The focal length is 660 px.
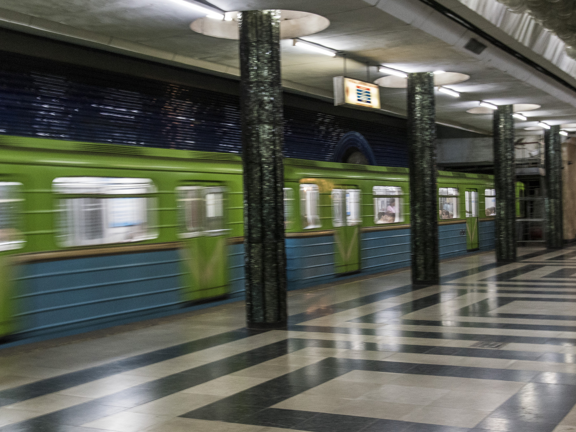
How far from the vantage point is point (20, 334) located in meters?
7.21

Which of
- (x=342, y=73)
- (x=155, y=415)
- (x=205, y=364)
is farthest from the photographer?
(x=342, y=73)

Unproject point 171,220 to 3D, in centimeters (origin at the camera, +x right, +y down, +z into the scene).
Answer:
(-162, 6, 912)

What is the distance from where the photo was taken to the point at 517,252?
19.9 metres

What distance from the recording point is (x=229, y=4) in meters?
7.77

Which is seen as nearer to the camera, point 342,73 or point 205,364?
point 205,364

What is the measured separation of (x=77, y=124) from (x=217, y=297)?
13.8 ft

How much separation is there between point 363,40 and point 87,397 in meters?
6.64

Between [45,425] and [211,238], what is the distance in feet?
17.5

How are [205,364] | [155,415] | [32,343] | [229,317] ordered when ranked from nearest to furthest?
[155,415], [205,364], [32,343], [229,317]

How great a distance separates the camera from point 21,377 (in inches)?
238

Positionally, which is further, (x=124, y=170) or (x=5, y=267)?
(x=124, y=170)

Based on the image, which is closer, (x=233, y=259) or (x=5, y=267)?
(x=5, y=267)

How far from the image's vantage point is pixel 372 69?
39.4ft

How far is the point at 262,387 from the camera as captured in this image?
537 centimetres

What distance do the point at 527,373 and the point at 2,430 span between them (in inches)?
161

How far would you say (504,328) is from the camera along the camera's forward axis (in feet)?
25.1

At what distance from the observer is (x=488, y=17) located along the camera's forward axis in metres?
9.44

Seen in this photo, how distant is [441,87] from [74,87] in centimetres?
742

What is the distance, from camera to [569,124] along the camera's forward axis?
21179 millimetres

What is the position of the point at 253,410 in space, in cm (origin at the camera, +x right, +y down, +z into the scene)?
(-25, 141, 477)

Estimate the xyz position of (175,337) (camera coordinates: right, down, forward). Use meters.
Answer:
(-1.31, 1.41, 7.63)

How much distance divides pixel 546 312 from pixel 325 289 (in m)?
4.06
